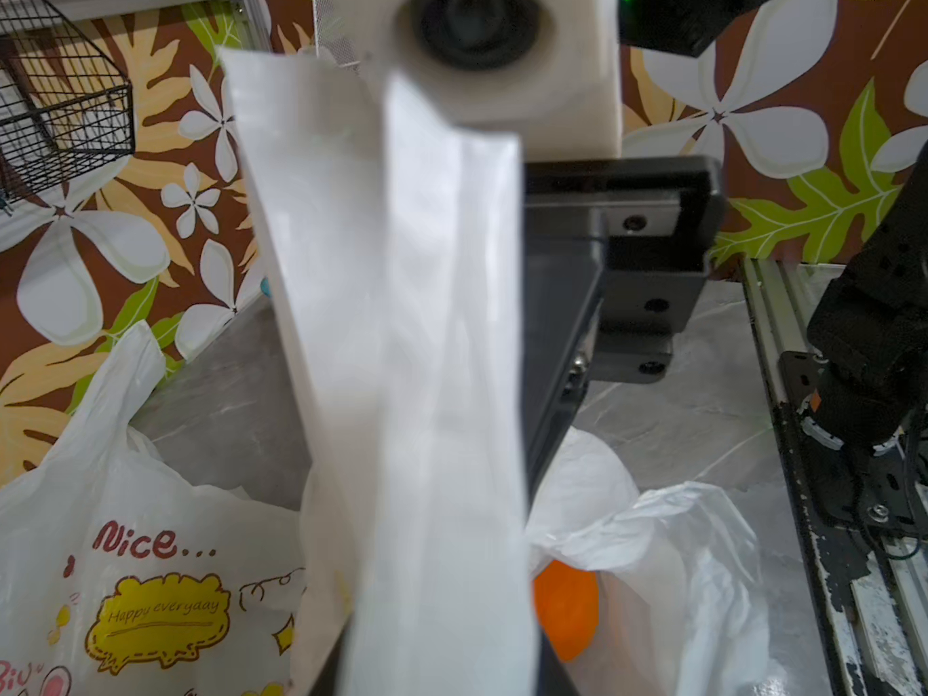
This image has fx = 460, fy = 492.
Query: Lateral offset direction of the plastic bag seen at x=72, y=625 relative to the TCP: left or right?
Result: Left
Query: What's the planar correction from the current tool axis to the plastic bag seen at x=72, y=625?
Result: 27.9 cm to the left / 24.2 cm down
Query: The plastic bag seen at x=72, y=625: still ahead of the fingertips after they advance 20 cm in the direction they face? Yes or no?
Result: No
